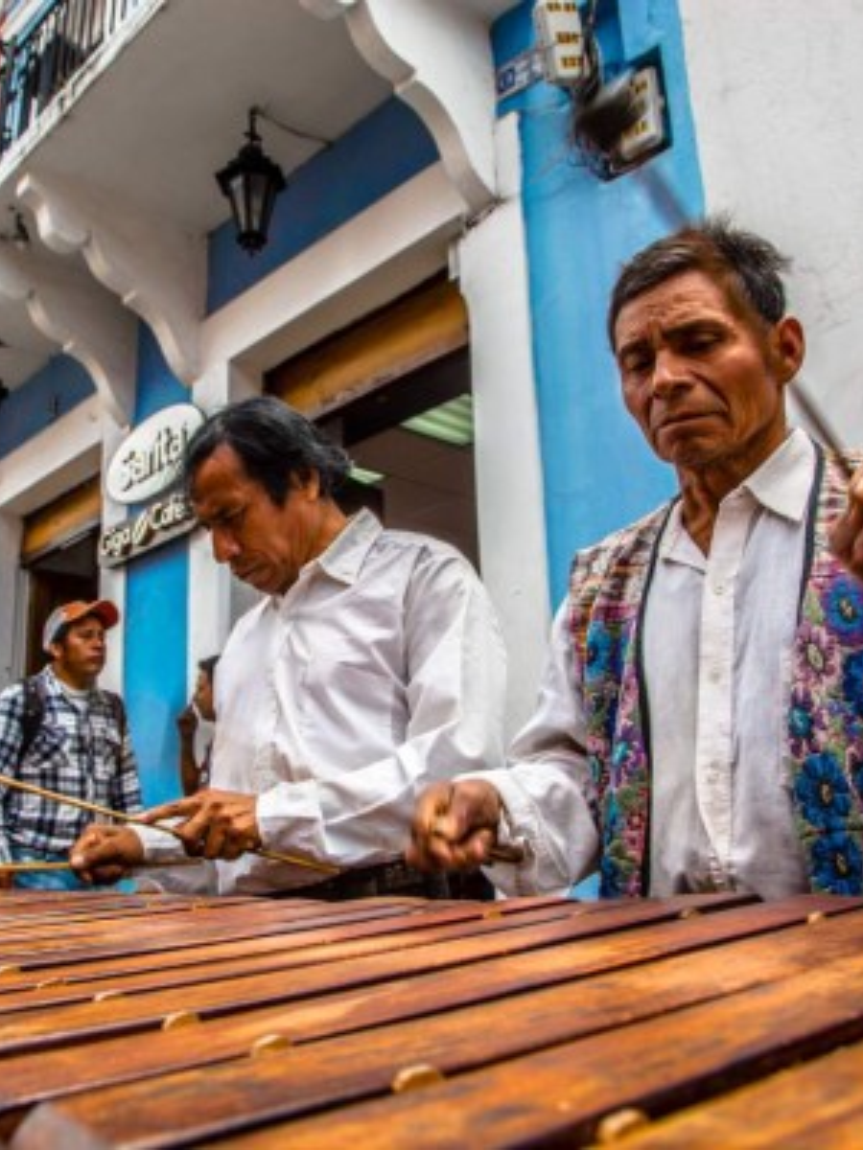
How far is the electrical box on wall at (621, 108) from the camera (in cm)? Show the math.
Opposite edges: (655, 51), (600, 179)
Real size ≈ 41.2 cm
Size in the image = √((655 − 600)² + (179 − 51)²) = 139 px
Focal length ≈ 1010 px
Distance from the camera = focal length × real size ÷ size in the image = 1010 × 41.2 ÷ 139 = 299.4 cm
